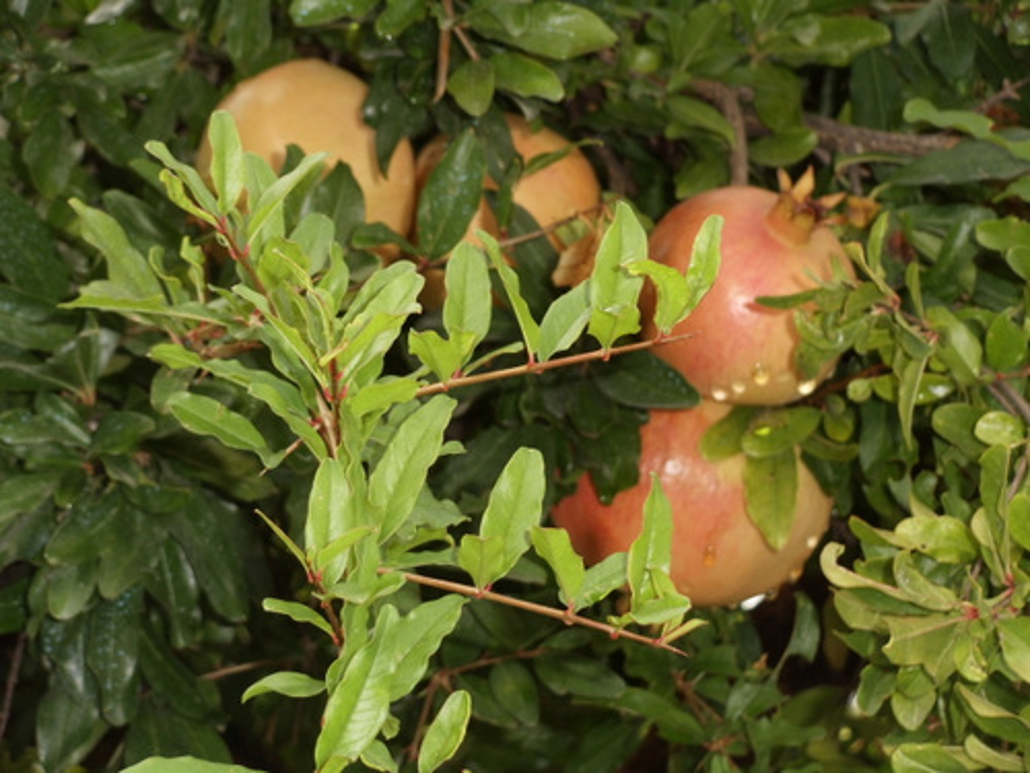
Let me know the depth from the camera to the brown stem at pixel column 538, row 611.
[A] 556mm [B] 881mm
[A] 556mm
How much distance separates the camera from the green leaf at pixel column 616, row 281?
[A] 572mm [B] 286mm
[A] 572mm
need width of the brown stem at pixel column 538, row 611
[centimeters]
0.2cm
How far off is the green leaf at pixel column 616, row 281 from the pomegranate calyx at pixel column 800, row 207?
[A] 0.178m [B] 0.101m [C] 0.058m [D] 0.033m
[A] 0.178m
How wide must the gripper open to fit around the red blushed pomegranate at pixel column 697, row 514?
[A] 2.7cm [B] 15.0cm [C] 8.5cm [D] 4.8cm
[C] 8.5cm
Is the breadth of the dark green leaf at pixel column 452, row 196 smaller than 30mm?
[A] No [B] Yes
[B] Yes
